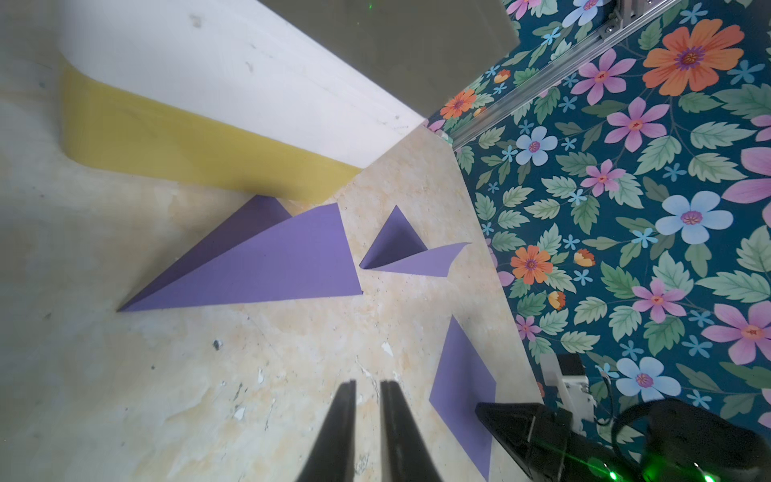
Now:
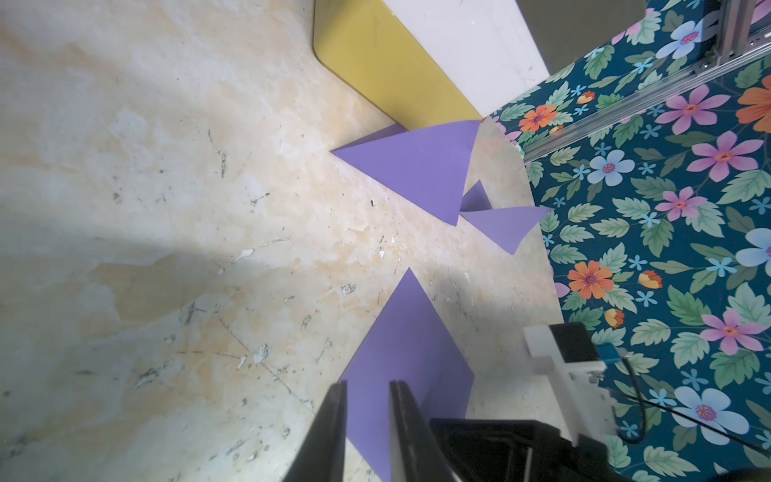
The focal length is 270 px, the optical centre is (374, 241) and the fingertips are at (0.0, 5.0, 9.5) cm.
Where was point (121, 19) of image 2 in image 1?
out of view
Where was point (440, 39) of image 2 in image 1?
[250, 112]
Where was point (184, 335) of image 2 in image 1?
out of view
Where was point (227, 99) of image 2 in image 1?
out of view
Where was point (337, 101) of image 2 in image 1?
[134, 213]
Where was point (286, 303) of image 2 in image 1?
out of view
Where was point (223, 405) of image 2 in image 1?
out of view
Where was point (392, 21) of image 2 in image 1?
[162, 108]
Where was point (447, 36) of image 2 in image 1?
[259, 108]
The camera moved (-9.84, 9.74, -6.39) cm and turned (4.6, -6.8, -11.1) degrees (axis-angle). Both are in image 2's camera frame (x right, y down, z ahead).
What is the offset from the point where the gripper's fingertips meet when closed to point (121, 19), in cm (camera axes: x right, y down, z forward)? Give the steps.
In image 1: out of view, so can't triangulate
Estimated depth ≈ 15.2 cm
Right of the camera ≈ -14.3 cm
Down from the camera ≈ -11.8 cm
From the fingertips = (right, down, depth) − fingertips = (-14.3, -11.8, 15.2) − (0.0, 5.0, 9.5) = (-14.3, -16.8, 5.7) cm
Would closing now pinch that exact spot? no
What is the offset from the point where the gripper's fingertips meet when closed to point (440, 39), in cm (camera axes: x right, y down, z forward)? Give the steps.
In image 1: (250, 112)
Lens distortion: small
Without the rotation = (250, 112) rotated by (-4.6, 6.8, 11.1) degrees = (313, 125)
Disparity in x = 313 − 440 = -127 px
Pixels from centre = 313 − 374 = -61 px
Depth = (focal length × move right − pixels from centre × move ahead) / disparity = (270 × (-9.84) − (-61) × (-6.39)) / (-127) = (-2656.8 − 389.79) / (-127) = -3046.59 / (-127) = 24.0 cm
Right of the camera ≈ 5.9 cm
Down from the camera ≈ -16.9 cm
From the fingertips = (right, down, depth) − fingertips = (5.9, -16.9, 24.0) − (0.0, 5.0, 9.5) = (5.9, -21.9, 14.5) cm
Would closing now pinch that exact spot? no
